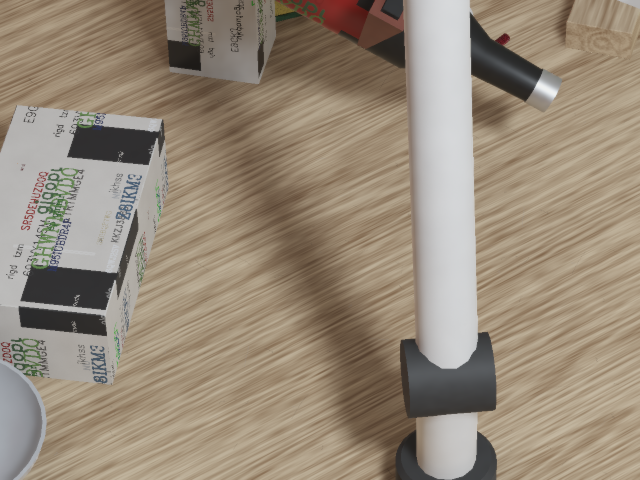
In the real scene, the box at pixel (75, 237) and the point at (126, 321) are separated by 0.08 meters, point to point.
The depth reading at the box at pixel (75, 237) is 2.14 meters.
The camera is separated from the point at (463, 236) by 1.90 meters.
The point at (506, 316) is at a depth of 2.18 meters.
